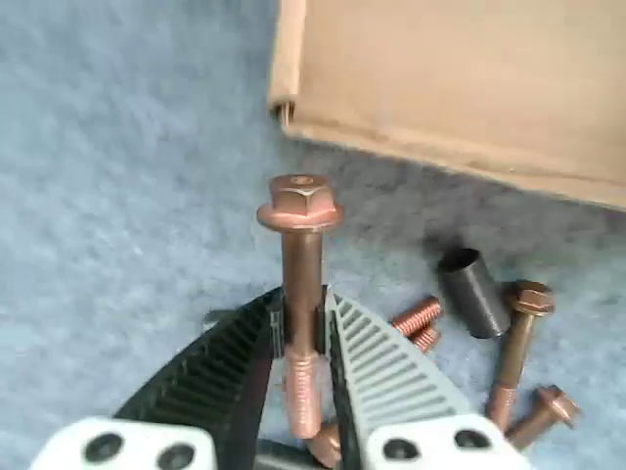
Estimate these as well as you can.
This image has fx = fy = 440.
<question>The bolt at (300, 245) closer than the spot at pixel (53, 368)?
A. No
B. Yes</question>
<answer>B.</answer>
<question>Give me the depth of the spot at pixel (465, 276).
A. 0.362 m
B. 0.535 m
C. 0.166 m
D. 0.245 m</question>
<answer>C.</answer>
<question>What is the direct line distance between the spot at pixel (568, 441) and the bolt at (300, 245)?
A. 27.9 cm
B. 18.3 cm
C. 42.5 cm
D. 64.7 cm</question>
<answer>B.</answer>
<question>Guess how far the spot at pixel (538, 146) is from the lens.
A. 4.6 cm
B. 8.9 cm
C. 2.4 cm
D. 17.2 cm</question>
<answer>D.</answer>
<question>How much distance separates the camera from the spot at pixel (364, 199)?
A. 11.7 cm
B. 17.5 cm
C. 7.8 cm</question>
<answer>B.</answer>
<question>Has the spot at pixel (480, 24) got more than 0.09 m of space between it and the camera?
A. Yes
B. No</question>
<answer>A.</answer>
